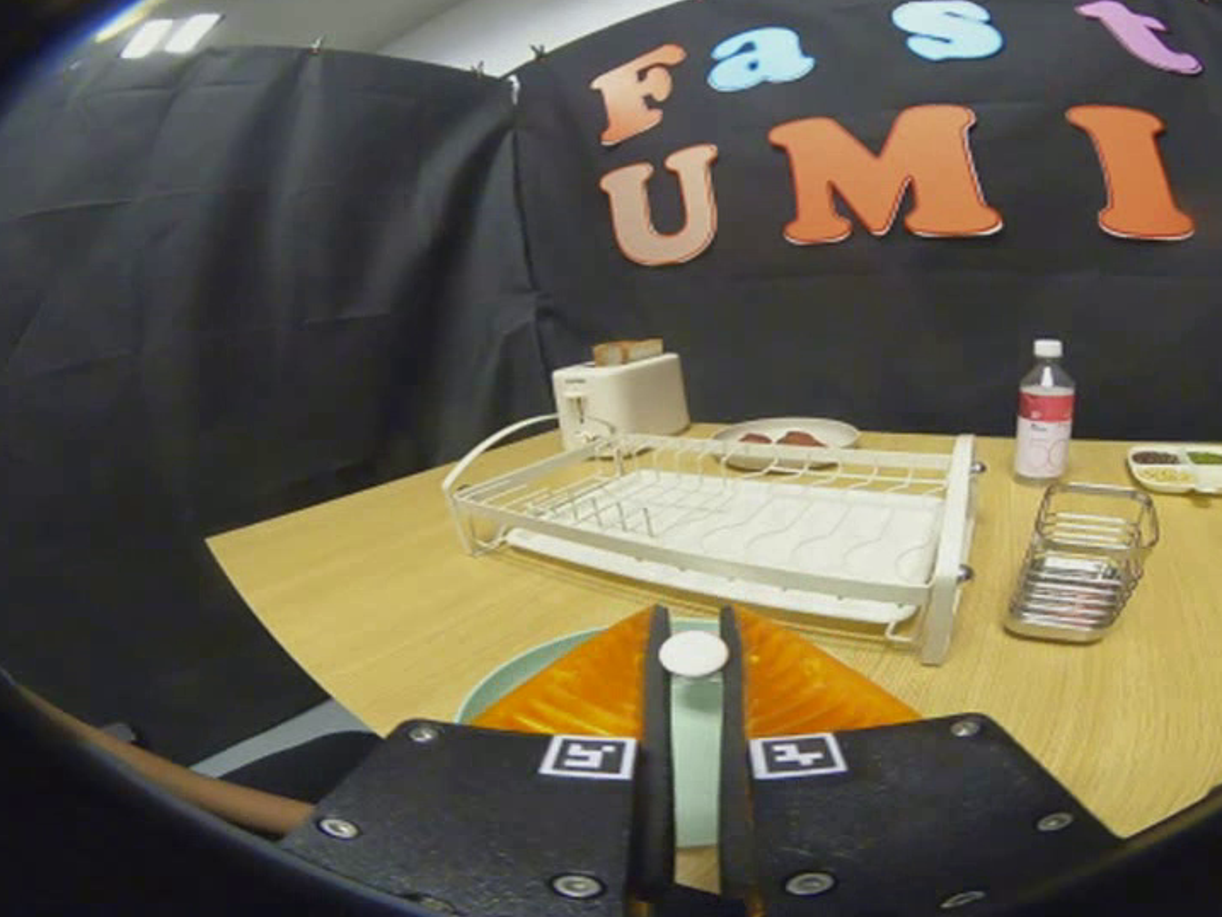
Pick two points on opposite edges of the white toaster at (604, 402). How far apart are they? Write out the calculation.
Actual span ≈ 18.7 cm
Edges: (558, 409), (683, 392)
Span in pixels = √((683 − 558)² + (409 − 392)²) = 126 px
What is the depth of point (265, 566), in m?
0.454
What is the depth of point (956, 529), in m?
0.262
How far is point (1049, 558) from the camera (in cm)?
26.8
